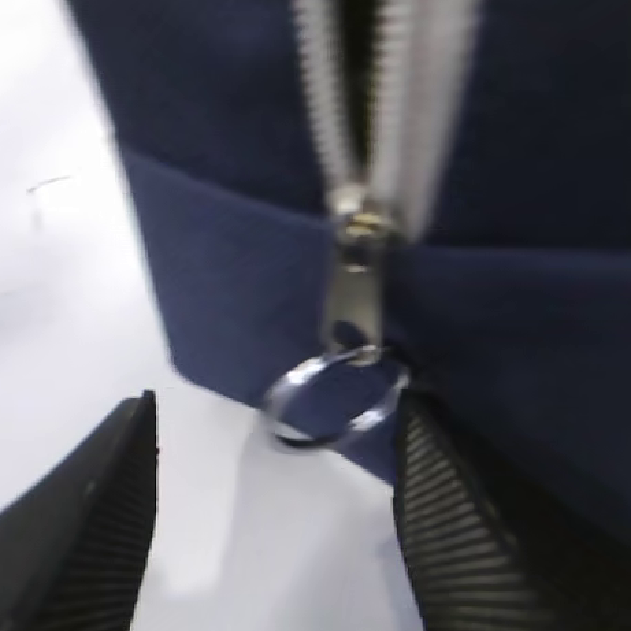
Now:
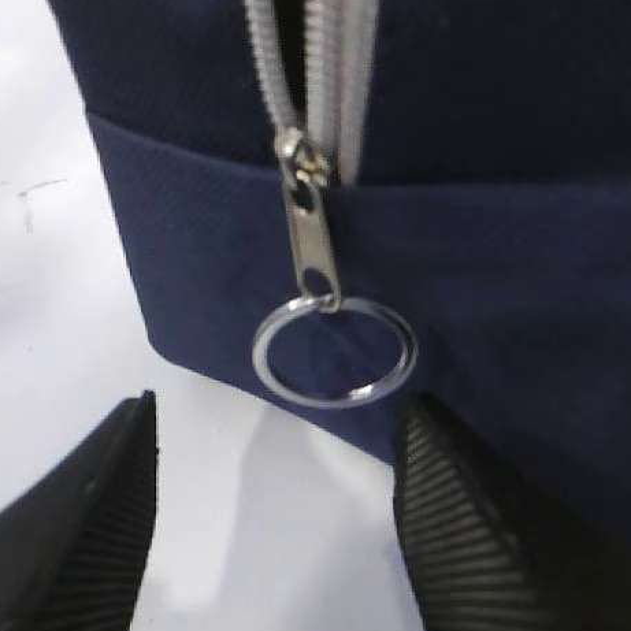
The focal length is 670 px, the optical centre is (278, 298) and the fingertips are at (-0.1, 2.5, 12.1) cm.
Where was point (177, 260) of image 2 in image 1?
[209, 298]
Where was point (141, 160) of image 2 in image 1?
[176, 198]
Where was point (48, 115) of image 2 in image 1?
[58, 110]
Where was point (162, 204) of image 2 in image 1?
[196, 242]
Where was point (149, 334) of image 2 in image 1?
[171, 357]
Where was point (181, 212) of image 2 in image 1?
[217, 252]
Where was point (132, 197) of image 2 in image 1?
[163, 231]
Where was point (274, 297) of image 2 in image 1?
[307, 341]
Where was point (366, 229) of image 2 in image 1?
[425, 287]
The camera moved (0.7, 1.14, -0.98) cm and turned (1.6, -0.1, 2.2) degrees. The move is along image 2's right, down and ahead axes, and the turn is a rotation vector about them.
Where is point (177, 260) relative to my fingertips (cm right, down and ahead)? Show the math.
In image 1: (209, 298)
Lens distortion: small
Corrected for the turn = (209, 298) rotated by (-1.6, 0.1, -2.2) degrees = (211, 319)
Disparity in y = 319 - 260 = 59 px
Pixels from centre = 319 - 298 = 21 px
Depth = (focal length * move down - pixels from centre * move ahead) / disparity = (670 * 1.14 - 21 * (-0.98)) / 59 = (763.8 - (-20.58)) / 59 = 784.38 / 59 = 13.3 cm
Right of the camera = (x - centre x) * depth / focal length = (177 - 278) * 13.3 / 670 = -2.0 cm
Down from the camera = (y - centre y) * depth / focal length = (260 - 298) * 13.3 / 670 = -0.8 cm
Offset = (right, down, depth) - fingertips = (-2.0, -0.8, 13.3) - (-0.1, 2.5, 12.1) = (-1.9, -3.3, 1.2) cm
Between the fingers? no
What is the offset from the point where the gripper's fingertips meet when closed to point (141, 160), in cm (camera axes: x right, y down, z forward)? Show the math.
In image 1: (176, 198)
Lens distortion: small
Corrected for the turn = (176, 198) rotated by (-1.6, 0.1, -2.2) degrees = (174, 221)
Disparity in y = 221 - 160 = 61 px
Pixels from centre = 221 - 298 = -77 px
Depth = (focal length * move down - pixels from centre * move ahead) / disparity = (670 * 1.14 - (-77) * (-0.98)) / 61 = (763.8 - 75.46) / 61 = 688.34 / 61 = 11.3 cm
Right of the camera = (x - centre x) * depth / focal length = (141 - 278) * 11.3 / 670 = -2.3 cm
Down from the camera = (y - centre y) * depth / focal length = (160 - 298) * 11.3 / 670 = -2.3 cm
Offset = (right, down, depth) - fingertips = (-2.3, -2.3, 11.3) - (-0.1, 2.5, 12.1) = (-2.2, -4.8, -0.8) cm
Between the fingers? no
